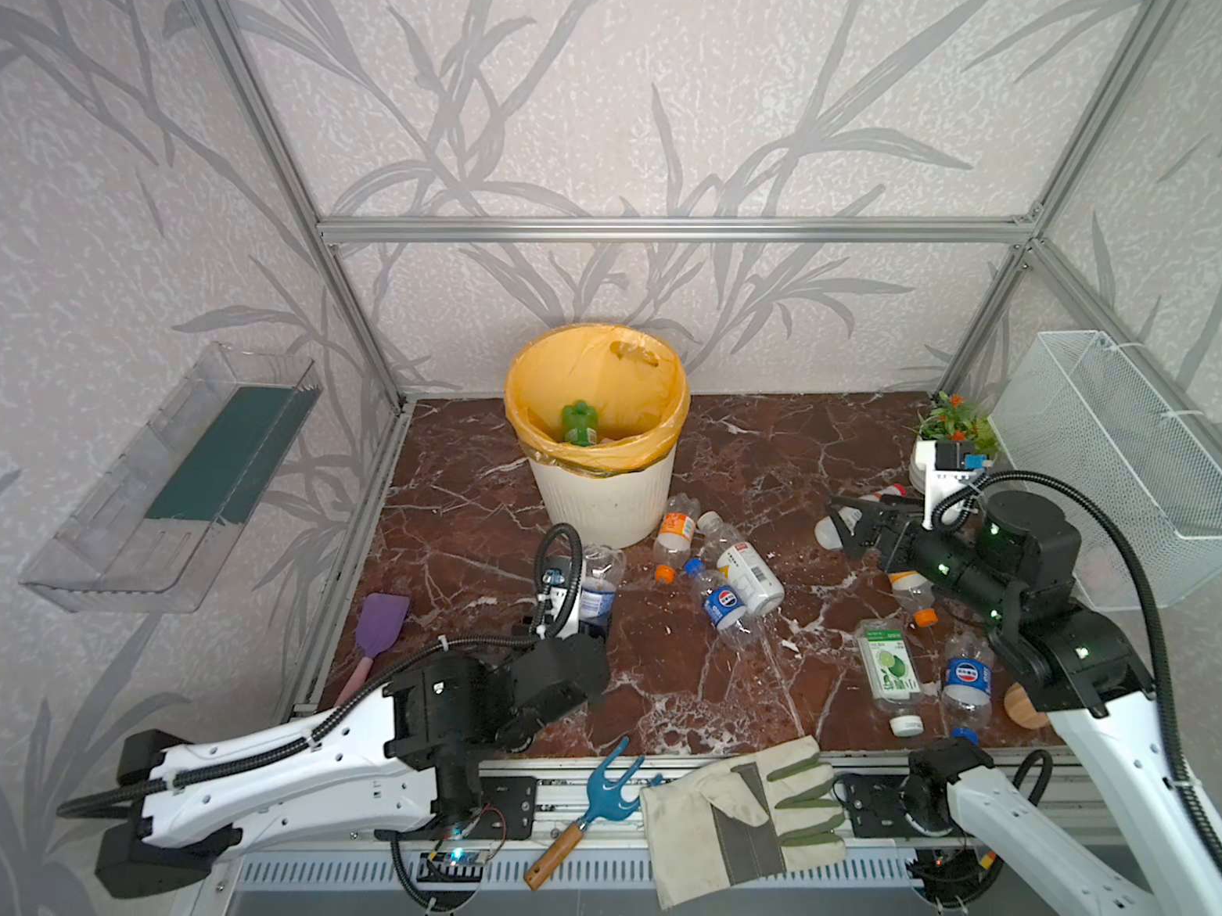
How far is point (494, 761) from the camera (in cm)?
79.8
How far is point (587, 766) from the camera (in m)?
0.80
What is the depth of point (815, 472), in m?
1.11
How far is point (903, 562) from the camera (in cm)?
59.5
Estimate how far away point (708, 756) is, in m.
0.80
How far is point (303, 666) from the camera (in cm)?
92.1
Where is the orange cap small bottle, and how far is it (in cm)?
(671, 547), 98.4 cm
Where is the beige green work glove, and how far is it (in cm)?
(764, 813), 73.6 cm
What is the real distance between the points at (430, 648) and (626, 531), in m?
0.48
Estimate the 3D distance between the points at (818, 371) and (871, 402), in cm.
12.9
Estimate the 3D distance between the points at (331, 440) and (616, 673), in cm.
66.0
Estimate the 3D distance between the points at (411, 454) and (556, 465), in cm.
48.1
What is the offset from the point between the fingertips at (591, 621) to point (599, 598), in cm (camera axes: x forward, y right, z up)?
-4.6, 1.3, 4.1
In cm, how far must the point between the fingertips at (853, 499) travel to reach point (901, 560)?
10.5
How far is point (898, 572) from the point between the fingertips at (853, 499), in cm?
10.6
